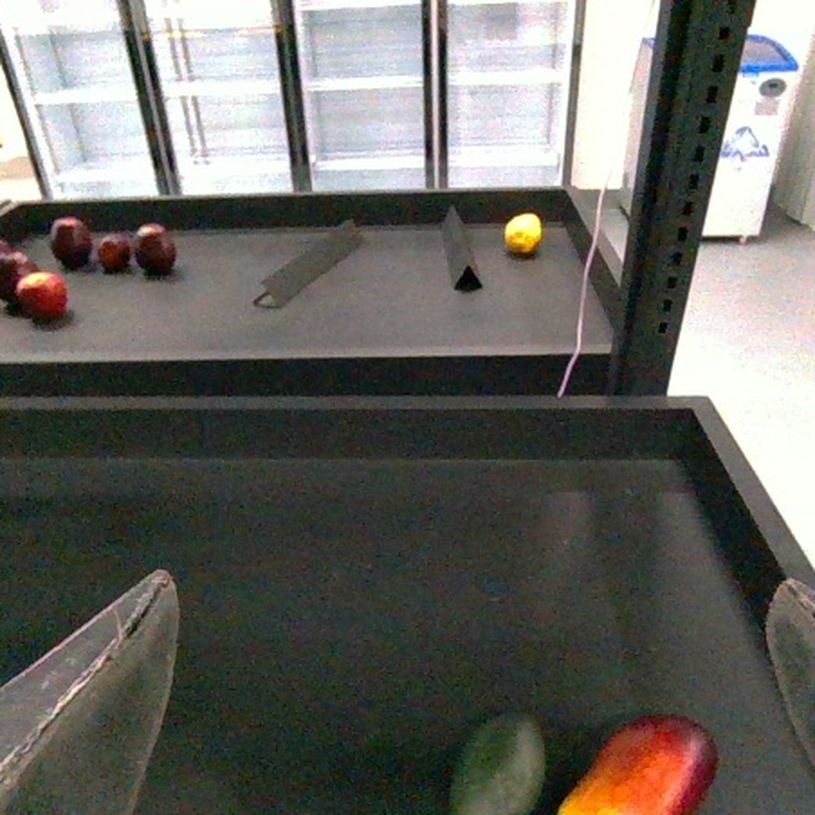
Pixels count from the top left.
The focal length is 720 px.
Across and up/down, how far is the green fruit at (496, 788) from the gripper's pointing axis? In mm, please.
43 mm right, 339 mm down
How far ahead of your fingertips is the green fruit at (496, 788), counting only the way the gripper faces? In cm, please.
around 20.1 cm
